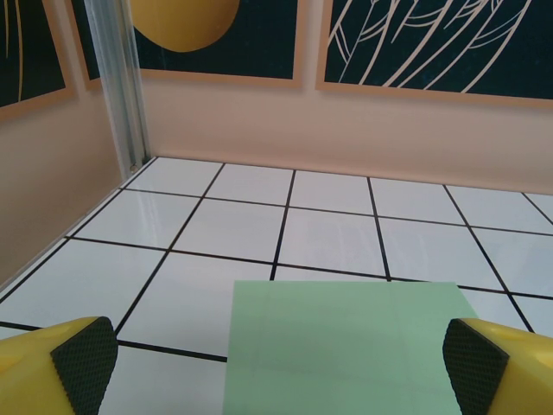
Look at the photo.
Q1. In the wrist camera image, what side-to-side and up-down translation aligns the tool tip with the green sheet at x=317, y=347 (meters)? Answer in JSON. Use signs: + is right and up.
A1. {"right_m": 0.027, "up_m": -0.117}

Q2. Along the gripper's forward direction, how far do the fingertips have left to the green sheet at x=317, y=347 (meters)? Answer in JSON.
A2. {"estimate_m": 0.099}

